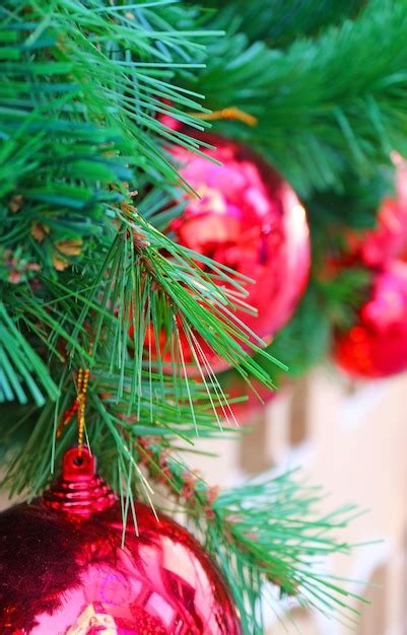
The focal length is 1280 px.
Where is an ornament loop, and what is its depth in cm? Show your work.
Location: (79, 486)
Edges: (75, 446), (82, 515)
Span in pixels = √((82 − 75)² + (515 − 446)²) = 69 px
Actual span ≈ 2.0 cm
Distance from the camera = focal length × actual span ÷ span in pixels = 1280 × 2.0 ÷ 69 = 37.1 cm
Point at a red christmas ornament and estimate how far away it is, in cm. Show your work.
Location: (247, 231)
Edges: (210, 136), (281, 325)
Span in pixels = √((281 − 210)² + (325 − 136)²) = 202 px
Actual span ≈ 6.8 cm
Distance from the camera = focal length × actual span ÷ span in pixels = 1280 × 6.8 ÷ 202 = 43.1 cm
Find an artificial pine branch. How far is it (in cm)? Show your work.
Location: (260, 534)
Edges: (136, 444), (359, 598)
Span in pixels = √((359 − 136)² + (598 − 444)²) = 271 px
Actual span ≈ 8.7 cm
Distance from the camera = focal length × actual span ÷ span in pixels = 1280 × 8.7 ÷ 271 = 41.1 cm
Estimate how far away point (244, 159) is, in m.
0.44
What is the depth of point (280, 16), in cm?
47.8
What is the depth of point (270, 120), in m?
0.47
